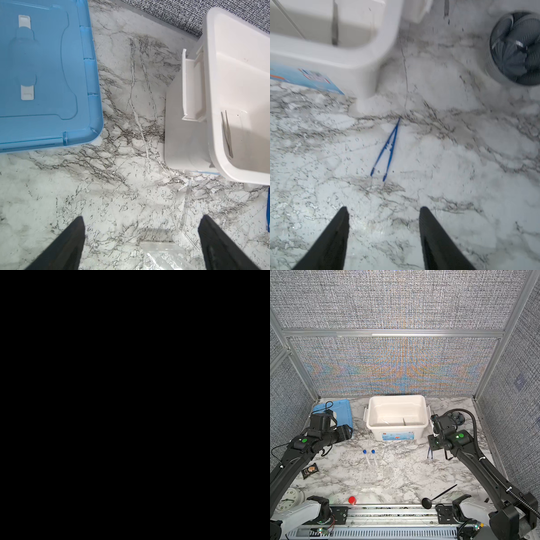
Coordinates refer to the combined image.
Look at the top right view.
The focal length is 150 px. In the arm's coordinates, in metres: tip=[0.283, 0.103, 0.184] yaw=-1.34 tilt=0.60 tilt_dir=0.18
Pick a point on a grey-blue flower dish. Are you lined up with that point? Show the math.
Grey-blue flower dish: pixel (525, 46)
Going straight down, the gripper lands at: (380, 174)
Offset right in the picture ≈ 0.255 m
Offset up in the picture ≈ 0.209 m
Picture right, in the arm's axes = (cos(yaw), sin(yaw)) = (cos(-1.34), sin(-1.34)) = (0.229, -0.973)
Picture up, in the arm's axes = (-sin(yaw), cos(yaw)) = (0.973, 0.229)
Move = offset right · picture right + offset up · picture up = 0.255 · (0.229, -0.973) + 0.209 · (0.973, 0.229) = (0.262, -0.200) m
Target = tip + move = (0.283, 0.103) + (0.262, -0.200) = (0.545, -0.097) m
Length of the move = √(0.262² + (-0.200)²) = 0.330 m
Lined up (within 0.02 m)? 0.330 ≥ 0.02, so no
